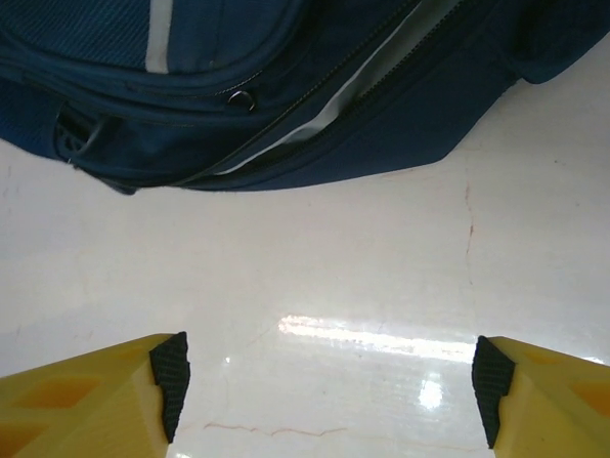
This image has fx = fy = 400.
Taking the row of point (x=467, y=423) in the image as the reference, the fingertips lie above it.
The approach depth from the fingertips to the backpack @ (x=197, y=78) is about 3.1 inches.
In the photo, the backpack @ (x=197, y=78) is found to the left of the gripper.
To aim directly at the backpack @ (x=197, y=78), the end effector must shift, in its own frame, up.
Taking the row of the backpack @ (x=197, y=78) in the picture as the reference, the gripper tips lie below it.
